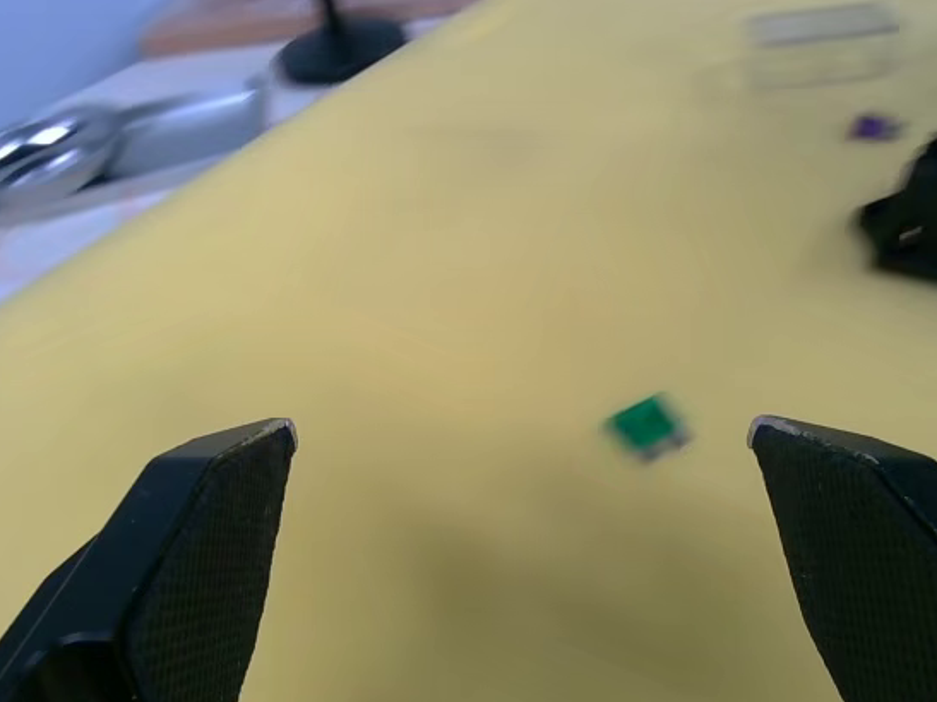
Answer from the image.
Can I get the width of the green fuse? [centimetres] About 2.0 cm
